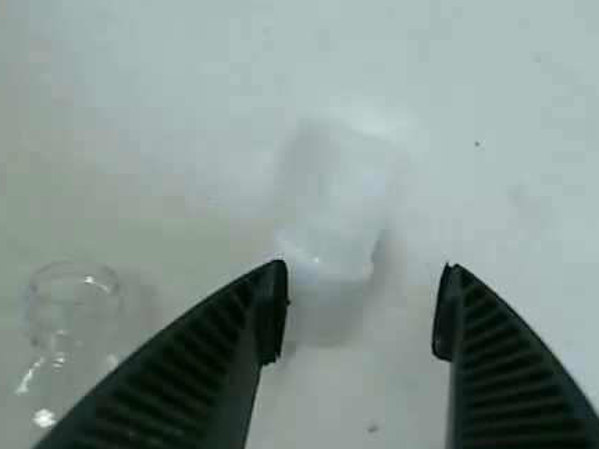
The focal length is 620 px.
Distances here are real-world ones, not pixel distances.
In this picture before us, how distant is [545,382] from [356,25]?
0.077 meters

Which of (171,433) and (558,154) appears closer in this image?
(171,433)

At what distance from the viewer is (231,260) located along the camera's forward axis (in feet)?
0.490

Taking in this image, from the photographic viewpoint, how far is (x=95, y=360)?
163mm

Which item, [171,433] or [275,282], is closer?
[171,433]

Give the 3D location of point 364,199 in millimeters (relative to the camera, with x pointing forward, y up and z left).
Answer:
(139, 6, -15)

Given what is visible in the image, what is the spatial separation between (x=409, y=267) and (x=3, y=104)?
9.8 centimetres

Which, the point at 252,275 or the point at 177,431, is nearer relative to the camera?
the point at 177,431

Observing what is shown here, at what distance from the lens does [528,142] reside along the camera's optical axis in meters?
0.132

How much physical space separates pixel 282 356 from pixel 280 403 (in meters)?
0.014

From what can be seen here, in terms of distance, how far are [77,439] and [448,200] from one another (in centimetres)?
8.9

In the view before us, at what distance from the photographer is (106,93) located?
139 mm

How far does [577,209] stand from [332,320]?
0.062 meters

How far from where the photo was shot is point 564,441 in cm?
8.5

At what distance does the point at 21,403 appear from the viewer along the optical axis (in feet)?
0.553

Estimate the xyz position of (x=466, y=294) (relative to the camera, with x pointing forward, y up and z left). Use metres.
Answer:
(0.123, -0.014, -0.033)

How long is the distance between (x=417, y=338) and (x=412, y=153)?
4.6cm

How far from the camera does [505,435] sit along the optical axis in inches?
3.45

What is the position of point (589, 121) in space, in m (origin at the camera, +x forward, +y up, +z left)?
(0.129, 0.022, -0.061)

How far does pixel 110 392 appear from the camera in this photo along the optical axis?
9.6cm

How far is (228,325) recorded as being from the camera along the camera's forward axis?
0.116 m
